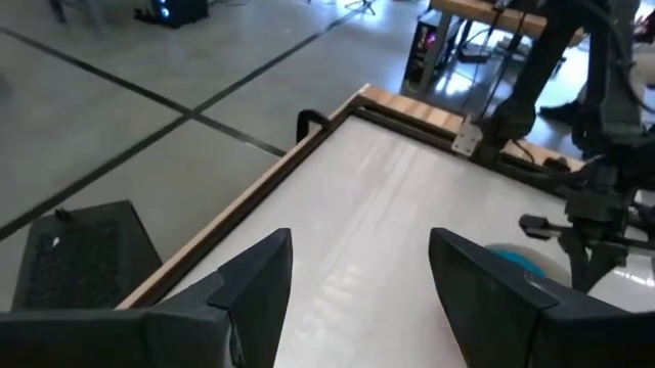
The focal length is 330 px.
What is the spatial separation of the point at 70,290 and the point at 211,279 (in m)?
0.84

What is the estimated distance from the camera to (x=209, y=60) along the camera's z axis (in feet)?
7.36

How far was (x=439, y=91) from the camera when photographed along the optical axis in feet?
7.66

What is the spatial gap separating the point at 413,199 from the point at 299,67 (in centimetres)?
187.7

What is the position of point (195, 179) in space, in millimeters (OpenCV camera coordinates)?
(-621, -34, 1527)

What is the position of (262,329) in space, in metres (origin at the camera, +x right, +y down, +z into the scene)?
(-0.016, 0.033, 0.077)

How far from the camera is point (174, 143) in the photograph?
5.466 ft

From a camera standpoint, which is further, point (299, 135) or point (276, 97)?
point (276, 97)

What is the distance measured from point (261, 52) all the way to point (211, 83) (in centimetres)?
54.5

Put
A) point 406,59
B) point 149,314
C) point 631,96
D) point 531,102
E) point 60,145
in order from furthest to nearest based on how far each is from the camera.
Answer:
point 406,59 > point 60,145 > point 531,102 > point 631,96 > point 149,314

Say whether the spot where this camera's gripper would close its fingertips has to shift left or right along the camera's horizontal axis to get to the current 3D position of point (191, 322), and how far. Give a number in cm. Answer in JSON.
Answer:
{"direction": "left", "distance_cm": 3.0}

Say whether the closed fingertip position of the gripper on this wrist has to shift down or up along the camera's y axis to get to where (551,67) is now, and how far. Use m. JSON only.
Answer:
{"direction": "up", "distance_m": 0.244}

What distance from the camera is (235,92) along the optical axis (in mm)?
2013

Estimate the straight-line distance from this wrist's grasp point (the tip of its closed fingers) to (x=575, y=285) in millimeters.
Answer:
471

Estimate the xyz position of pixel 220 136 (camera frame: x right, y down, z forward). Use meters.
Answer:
(-0.580, -0.265, 1.745)

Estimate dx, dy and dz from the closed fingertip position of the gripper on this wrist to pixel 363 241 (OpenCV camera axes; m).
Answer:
(0.050, 0.080, 0.489)

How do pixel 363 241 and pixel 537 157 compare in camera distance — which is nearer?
pixel 363 241

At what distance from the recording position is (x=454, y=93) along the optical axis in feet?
7.64

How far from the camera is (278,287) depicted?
0.09 meters

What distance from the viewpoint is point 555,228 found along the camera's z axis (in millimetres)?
483

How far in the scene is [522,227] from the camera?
1.681ft

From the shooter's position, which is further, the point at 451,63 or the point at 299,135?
the point at 451,63

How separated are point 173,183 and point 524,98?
1.39 metres

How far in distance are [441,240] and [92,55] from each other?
8.908ft

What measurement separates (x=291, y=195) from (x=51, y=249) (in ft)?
1.97

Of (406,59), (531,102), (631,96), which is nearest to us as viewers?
(631,96)

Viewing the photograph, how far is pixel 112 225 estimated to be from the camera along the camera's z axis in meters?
0.84
